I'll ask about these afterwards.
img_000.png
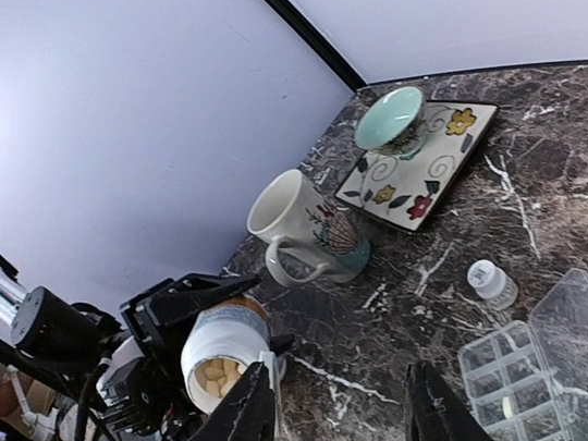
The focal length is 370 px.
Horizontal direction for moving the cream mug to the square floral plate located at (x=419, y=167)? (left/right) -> right
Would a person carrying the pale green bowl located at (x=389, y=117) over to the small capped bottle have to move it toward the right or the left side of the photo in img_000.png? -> right
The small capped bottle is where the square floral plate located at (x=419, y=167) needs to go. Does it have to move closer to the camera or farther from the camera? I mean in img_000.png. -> closer
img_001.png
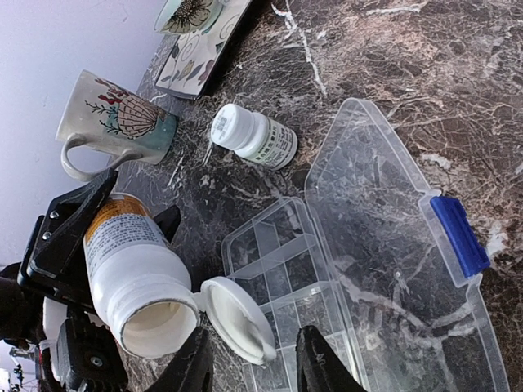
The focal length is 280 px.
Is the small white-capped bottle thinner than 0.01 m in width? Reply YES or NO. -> NO
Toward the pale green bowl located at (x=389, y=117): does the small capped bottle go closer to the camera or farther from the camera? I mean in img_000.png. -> farther
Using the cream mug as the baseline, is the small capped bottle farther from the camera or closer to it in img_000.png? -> closer
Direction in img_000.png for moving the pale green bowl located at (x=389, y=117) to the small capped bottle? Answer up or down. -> down
